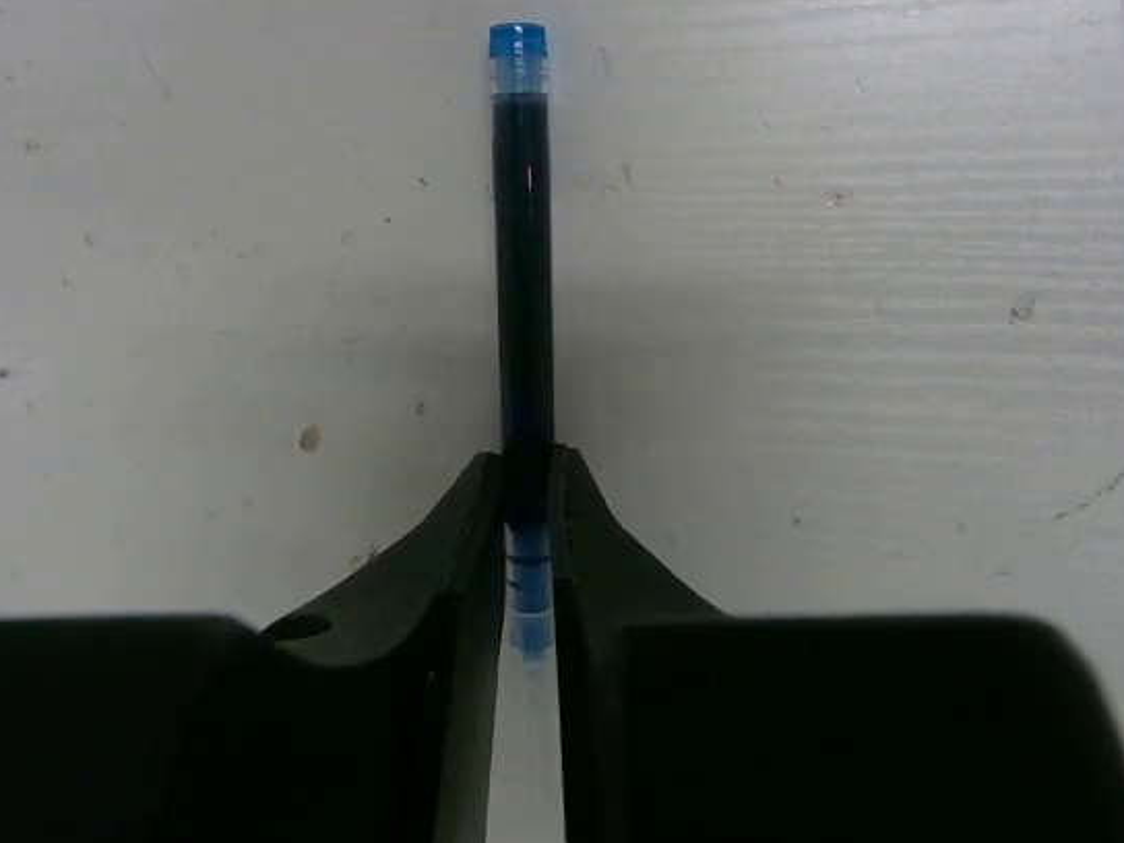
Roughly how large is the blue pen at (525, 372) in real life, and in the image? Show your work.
Actual size: about 11.6 cm
Opposite edges: (517, 23), (532, 659)
Size in pixels = sqrt((532 - 517)^2 + (659 - 23)^2) = 636 px
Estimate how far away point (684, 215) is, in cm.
13.6
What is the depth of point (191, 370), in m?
0.160
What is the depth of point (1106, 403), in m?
0.131
